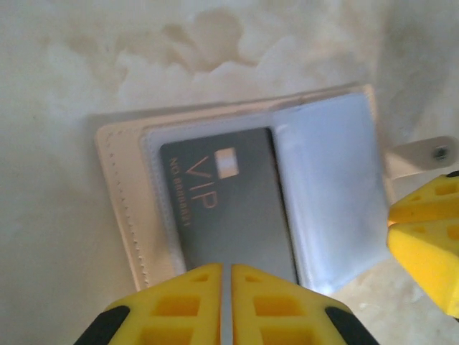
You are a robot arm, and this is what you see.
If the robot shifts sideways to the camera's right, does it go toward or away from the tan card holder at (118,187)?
away from

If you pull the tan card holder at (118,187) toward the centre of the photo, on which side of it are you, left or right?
right

